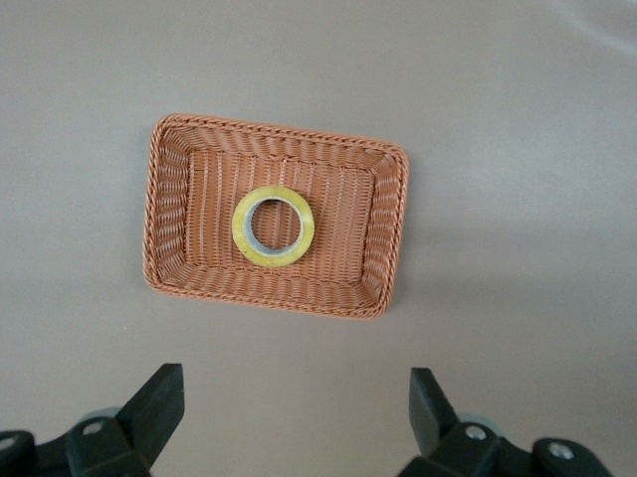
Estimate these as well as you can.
From the camera, how far is the point at x=96, y=403?
1: 106.6 cm
2: 61.4 cm
=> 2: 61.4 cm
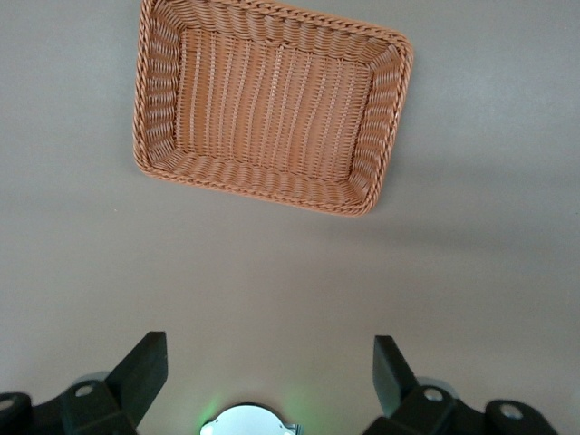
From the camera, how far is the point at x=397, y=76?
1: 9.7 cm
2: 45.4 cm
3: 20.9 cm
=> 2: 45.4 cm
